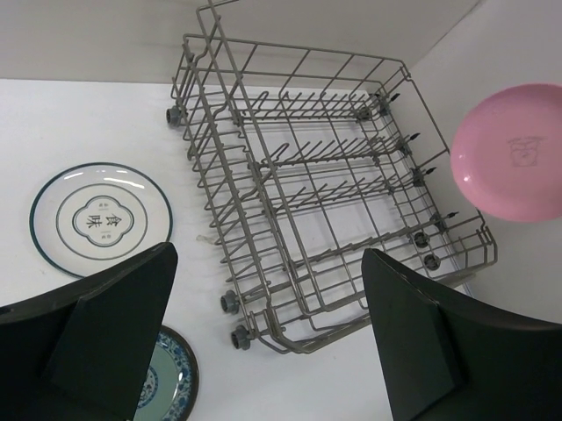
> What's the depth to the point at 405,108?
Around 0.921 m.
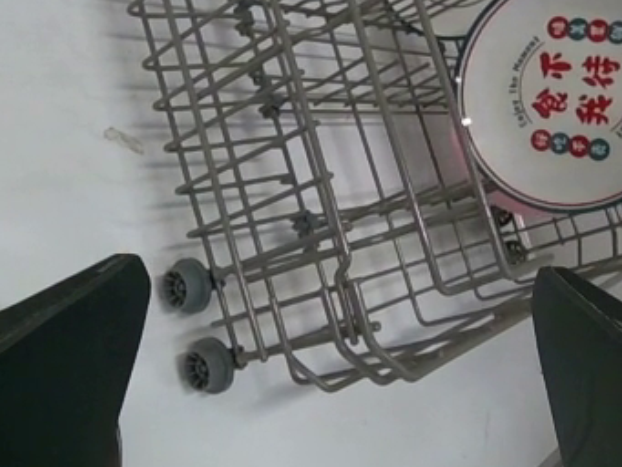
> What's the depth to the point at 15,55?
Around 0.450 m.
